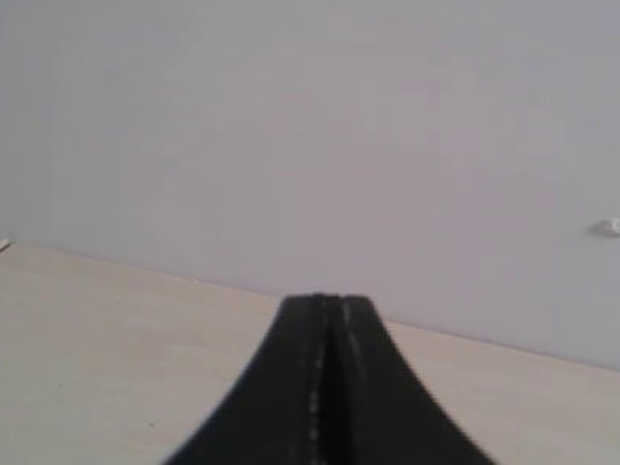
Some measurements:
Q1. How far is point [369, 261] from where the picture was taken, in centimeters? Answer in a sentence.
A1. From the viewpoint of this photo, point [369, 261] is 63.8 cm away.

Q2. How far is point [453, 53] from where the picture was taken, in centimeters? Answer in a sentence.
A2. From the viewpoint of this photo, point [453, 53] is 54.1 cm away.

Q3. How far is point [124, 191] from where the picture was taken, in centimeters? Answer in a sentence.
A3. From the viewpoint of this photo, point [124, 191] is 66.0 cm away.

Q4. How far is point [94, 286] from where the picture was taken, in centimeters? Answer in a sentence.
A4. From the viewpoint of this photo, point [94, 286] is 66.5 cm away.

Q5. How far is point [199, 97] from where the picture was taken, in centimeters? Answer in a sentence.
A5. From the viewpoint of this photo, point [199, 97] is 60.2 cm away.

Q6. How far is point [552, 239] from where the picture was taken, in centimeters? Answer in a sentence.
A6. From the viewpoint of this photo, point [552, 239] is 59.4 cm away.

